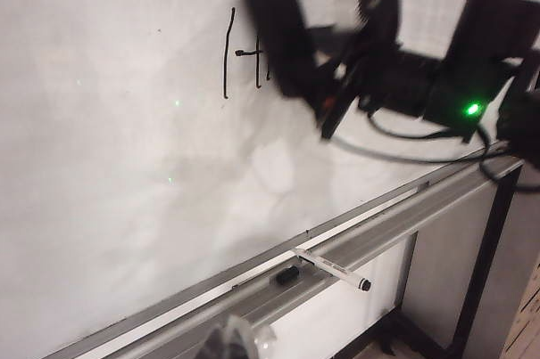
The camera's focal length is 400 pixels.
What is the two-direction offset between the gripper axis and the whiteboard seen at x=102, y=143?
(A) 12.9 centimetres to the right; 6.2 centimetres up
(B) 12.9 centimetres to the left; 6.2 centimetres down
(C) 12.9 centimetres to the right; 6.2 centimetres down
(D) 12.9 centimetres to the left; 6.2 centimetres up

B

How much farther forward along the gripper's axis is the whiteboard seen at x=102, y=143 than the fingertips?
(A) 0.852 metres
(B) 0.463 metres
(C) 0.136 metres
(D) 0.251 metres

D

